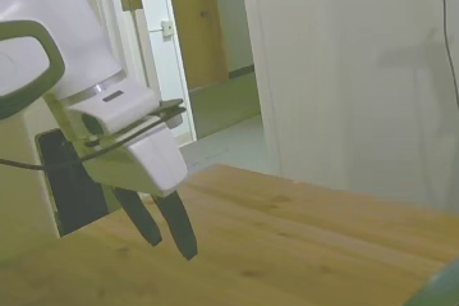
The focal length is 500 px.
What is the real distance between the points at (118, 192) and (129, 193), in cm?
1.4
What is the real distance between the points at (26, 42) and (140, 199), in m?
0.255
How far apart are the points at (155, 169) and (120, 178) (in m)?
0.093
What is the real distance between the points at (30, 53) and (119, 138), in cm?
11.3
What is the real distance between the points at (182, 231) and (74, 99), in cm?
18.8
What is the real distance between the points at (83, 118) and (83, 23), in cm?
9.7
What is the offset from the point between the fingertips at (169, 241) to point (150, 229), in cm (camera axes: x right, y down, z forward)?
-3.1, -0.8, 2.6
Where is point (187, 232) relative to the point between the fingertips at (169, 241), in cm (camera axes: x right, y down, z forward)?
3.0, -2.1, -4.0
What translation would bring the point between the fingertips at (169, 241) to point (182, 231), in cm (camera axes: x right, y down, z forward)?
2.6, -2.4, -4.6
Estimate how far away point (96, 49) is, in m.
0.526
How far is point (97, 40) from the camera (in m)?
0.527
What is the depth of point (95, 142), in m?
0.544
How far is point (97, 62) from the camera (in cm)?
52.5
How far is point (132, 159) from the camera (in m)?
0.521
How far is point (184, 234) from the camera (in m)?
0.577
